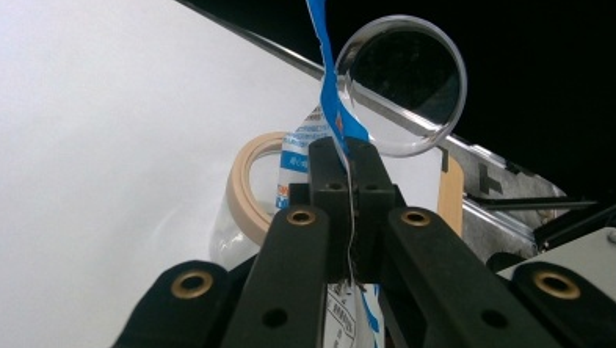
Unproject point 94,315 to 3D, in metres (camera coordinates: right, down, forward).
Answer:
(-0.128, 0.085, 0.206)

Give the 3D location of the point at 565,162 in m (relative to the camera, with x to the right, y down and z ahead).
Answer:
(0.994, -0.046, 1.279)

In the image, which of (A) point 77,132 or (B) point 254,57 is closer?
(A) point 77,132

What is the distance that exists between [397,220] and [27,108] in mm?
311

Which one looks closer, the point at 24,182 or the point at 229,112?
the point at 24,182

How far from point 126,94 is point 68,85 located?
44 millimetres

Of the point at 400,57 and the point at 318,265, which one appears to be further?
the point at 400,57

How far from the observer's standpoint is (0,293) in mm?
197

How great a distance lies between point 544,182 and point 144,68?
6.186ft

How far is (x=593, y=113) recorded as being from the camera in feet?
3.671

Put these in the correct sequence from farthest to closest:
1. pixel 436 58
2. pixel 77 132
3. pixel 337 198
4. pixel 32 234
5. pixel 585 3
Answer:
pixel 585 3 → pixel 77 132 → pixel 32 234 → pixel 436 58 → pixel 337 198

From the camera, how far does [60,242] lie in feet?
0.728

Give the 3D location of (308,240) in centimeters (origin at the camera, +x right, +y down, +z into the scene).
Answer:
(0.0, 1.4, 7.0)

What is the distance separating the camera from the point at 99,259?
0.736ft

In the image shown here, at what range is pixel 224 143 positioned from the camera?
31.8 cm

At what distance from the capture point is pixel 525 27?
1015mm

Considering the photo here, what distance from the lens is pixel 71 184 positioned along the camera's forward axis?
24.6 centimetres

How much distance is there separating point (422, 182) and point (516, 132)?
113.2 cm

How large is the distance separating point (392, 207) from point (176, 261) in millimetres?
199

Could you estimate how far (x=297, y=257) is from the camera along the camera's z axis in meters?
0.065

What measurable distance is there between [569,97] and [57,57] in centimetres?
138.0

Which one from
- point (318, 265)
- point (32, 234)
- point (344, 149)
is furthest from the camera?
point (32, 234)

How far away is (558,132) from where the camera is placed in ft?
3.980
